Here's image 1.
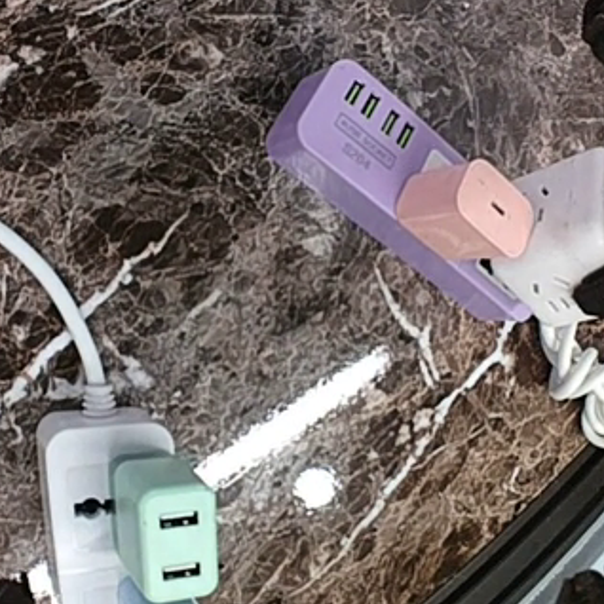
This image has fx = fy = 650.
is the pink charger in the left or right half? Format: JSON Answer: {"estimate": "right"}
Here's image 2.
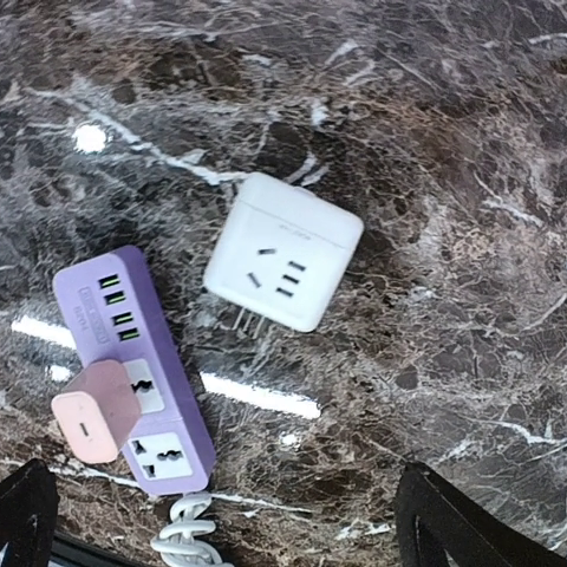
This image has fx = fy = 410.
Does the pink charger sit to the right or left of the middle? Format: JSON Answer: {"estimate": "left"}
